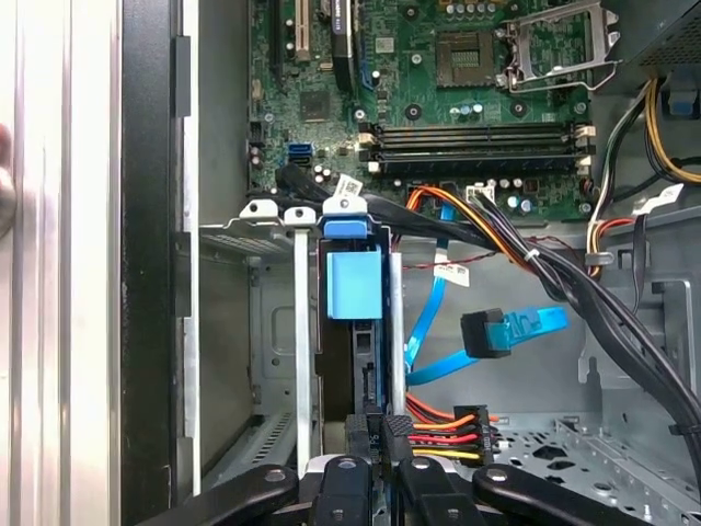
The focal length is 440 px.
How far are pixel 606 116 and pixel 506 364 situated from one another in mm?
195

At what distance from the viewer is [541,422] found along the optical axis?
12.30 inches

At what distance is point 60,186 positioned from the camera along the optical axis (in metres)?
0.34

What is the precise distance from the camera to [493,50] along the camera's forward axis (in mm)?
311

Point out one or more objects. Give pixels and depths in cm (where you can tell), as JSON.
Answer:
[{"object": "blue data cable", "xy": [515, 330]}, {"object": "disk", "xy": [356, 287], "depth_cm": 16.9}]

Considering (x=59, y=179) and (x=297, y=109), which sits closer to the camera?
(x=297, y=109)

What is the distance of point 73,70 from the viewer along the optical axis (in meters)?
0.35

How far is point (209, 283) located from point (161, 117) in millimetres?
107

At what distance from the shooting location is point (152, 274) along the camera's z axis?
0.16 meters

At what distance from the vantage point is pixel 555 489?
10.2 centimetres

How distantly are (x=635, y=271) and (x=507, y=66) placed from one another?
17.0 centimetres

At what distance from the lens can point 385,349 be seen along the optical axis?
18.0cm

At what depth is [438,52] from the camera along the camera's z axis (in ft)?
1.03

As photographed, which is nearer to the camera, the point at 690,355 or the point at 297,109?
the point at 690,355

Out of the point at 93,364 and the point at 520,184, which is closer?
the point at 520,184

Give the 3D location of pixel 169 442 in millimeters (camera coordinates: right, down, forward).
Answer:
(-64, 62, 155)

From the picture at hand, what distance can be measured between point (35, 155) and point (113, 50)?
105 mm

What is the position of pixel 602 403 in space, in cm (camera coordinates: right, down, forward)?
(17.9, 9.5, 30.1)
